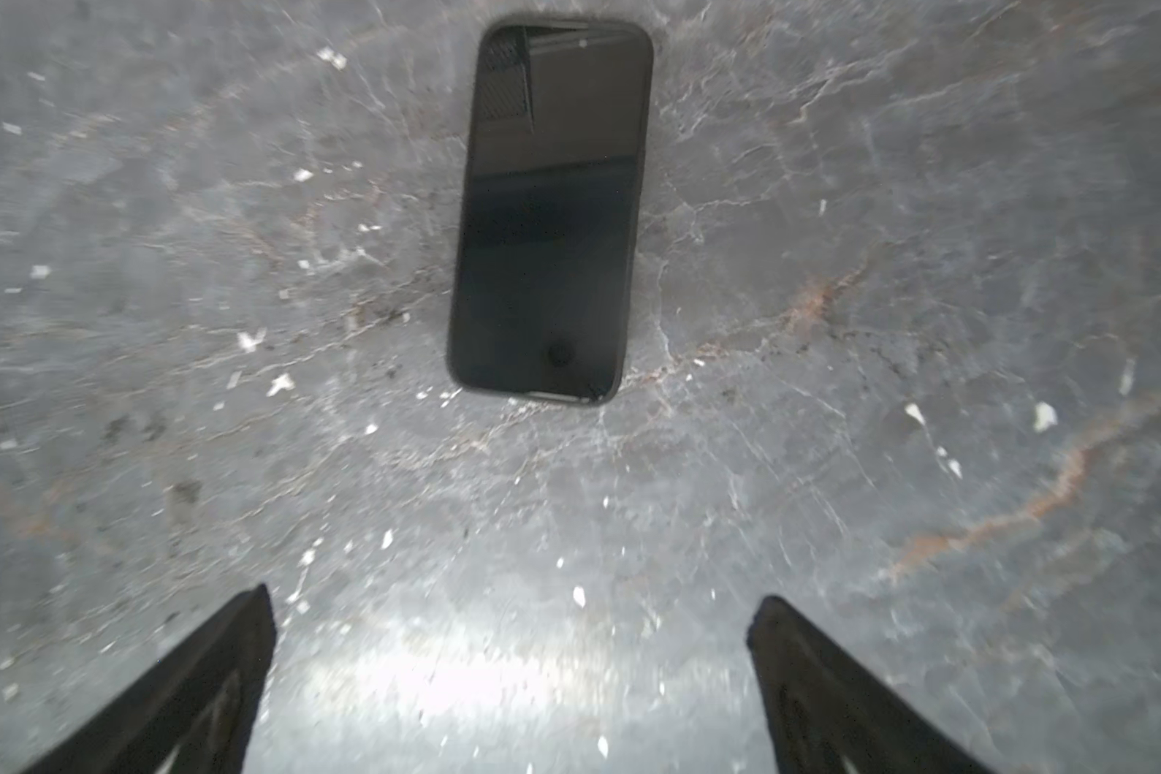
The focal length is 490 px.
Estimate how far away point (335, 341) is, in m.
0.22
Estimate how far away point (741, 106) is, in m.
0.21
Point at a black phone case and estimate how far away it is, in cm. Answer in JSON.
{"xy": [549, 208], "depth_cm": 20.8}
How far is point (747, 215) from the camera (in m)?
0.21
